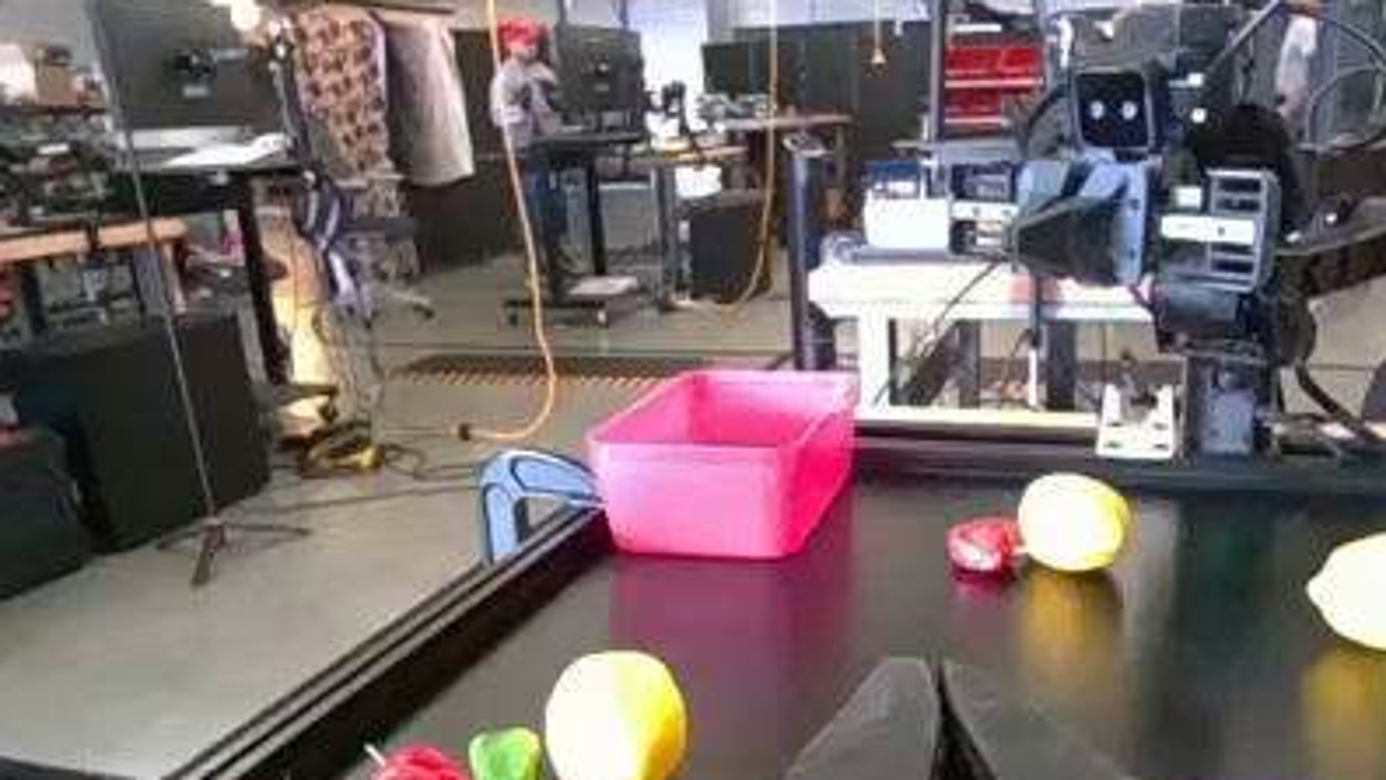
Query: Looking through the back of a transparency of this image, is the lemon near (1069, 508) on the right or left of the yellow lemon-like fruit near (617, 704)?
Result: left
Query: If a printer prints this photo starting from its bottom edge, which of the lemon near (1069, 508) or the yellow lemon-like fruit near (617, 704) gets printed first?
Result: the yellow lemon-like fruit
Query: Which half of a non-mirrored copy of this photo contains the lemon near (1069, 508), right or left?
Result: right
